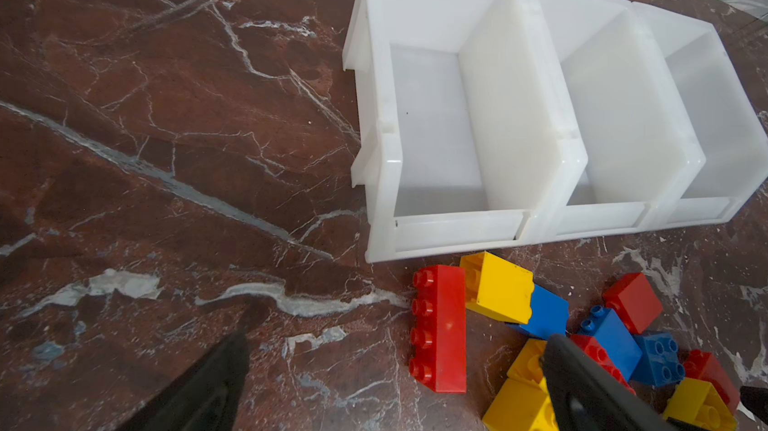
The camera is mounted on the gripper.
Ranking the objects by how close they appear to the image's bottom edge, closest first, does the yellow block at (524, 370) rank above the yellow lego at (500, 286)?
yes
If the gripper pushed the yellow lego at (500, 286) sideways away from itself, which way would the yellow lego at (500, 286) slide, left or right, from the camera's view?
right
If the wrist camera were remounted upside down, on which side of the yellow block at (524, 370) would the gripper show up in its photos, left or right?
right
